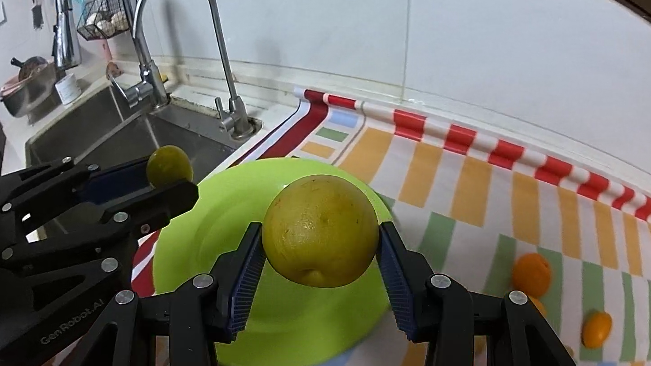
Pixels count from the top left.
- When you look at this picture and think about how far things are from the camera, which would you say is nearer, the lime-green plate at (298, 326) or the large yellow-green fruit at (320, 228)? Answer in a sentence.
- Of the large yellow-green fruit at (320, 228) and the lime-green plate at (298, 326), the one nearer the lens is the large yellow-green fruit.
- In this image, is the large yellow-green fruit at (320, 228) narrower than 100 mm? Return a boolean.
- true
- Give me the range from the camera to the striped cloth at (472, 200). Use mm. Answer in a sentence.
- Looking through the camera, the striped cloth at (472, 200) is about 268 mm away.
